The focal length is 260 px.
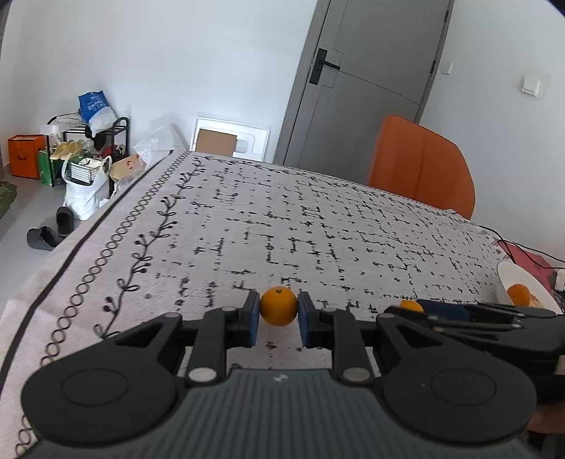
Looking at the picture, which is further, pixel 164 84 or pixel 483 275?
pixel 164 84

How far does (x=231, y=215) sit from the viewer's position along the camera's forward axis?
277 millimetres

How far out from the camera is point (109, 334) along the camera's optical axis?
132 mm

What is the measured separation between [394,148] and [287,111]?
0.996 meters

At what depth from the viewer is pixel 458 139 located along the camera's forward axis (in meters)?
1.124

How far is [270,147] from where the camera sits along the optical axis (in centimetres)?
158.9

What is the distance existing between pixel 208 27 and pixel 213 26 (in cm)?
3.0

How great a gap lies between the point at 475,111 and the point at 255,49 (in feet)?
4.167

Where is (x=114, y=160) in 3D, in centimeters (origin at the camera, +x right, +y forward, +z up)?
(-101.7, 133.8, 46.5)

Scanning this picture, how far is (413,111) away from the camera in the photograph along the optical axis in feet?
4.781

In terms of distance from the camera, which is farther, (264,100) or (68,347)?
(264,100)

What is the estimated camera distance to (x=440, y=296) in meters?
0.249

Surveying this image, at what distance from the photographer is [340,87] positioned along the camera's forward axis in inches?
54.26

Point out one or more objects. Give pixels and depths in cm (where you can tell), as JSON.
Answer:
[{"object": "orange chair", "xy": [420, 165], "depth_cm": 73.1}, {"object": "white bowl", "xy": [508, 275]}, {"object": "rack", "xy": [122, 128], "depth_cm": 133.3}, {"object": "patterned tablecloth", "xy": [247, 219], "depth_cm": 27.7}]

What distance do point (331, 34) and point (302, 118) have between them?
580mm

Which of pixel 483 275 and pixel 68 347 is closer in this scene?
pixel 68 347

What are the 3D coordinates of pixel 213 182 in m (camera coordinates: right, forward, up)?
(-0.087, 0.331, 0.070)

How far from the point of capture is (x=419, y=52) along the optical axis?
1219 millimetres
